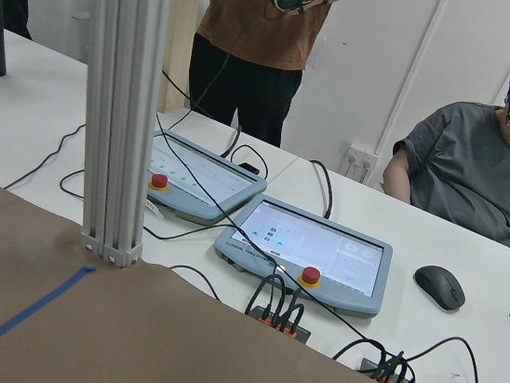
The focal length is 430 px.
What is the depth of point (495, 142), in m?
1.295
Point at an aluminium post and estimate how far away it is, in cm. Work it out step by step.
Pixel: (116, 130)
Edges: (85, 127), (153, 134)
Size in pixels = sqrt((153 - 85)**2 + (134 - 127)**2) = 68 px
Physical size ~ 6.8 cm
Depth = focal length * physical size / size in pixels = 430 * 6.8 / 68 = 43.0 cm
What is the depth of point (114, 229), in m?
0.484
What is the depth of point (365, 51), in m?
2.121
